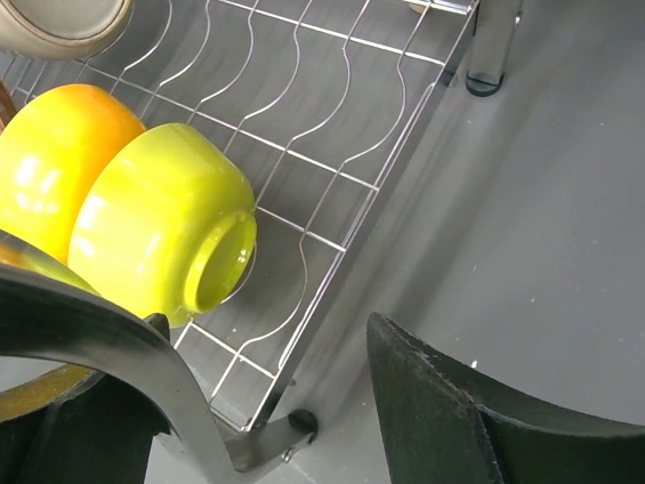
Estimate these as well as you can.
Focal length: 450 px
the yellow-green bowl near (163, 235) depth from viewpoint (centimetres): 18.9
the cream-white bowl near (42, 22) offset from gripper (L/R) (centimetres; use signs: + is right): -14.0
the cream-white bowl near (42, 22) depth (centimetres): 26.9
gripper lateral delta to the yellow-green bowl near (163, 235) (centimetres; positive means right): -4.5
